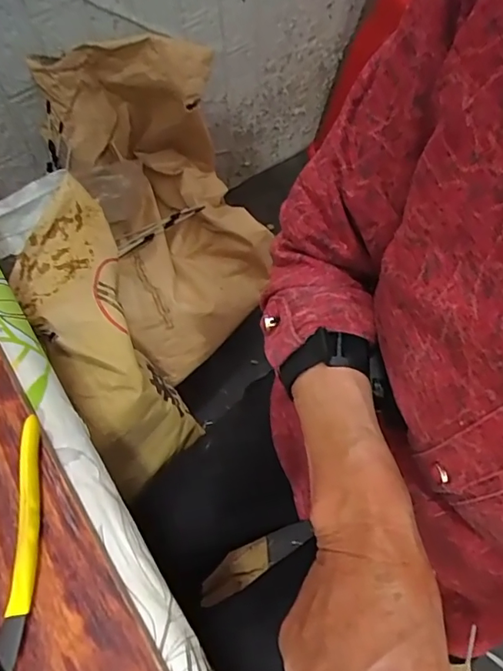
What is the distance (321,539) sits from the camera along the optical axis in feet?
0.921

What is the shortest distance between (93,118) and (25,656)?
0.782 meters

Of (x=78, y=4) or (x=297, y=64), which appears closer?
(x=78, y=4)

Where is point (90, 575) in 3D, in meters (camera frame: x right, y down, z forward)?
(-0.099, 0.147, 0.312)

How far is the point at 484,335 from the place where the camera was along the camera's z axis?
220 millimetres

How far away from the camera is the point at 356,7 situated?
1158 mm

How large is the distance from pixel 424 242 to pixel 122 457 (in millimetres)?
470

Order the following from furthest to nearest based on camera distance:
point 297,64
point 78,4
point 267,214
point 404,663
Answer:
point 267,214
point 297,64
point 78,4
point 404,663

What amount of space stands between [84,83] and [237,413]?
1.852 ft

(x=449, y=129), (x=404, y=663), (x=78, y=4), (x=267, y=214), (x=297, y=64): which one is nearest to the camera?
(x=449, y=129)

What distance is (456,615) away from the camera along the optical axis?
45.3 centimetres

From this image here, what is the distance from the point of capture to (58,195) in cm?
55.8

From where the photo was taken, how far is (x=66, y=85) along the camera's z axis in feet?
2.464

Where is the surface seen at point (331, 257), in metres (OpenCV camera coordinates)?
(0.054, -0.052, 0.340)

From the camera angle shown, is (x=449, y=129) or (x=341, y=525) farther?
(x=341, y=525)

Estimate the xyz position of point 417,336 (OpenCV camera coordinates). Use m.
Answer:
(0.086, 0.001, 0.263)

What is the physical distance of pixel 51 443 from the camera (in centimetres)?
35.5

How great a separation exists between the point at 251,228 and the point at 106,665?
2.548ft

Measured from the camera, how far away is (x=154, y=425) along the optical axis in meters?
0.607

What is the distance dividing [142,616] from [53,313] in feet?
1.078

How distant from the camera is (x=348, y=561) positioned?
0.854 feet

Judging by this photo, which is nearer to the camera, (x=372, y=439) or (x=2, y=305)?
(x=372, y=439)

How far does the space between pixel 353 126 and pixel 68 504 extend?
0.973 feet
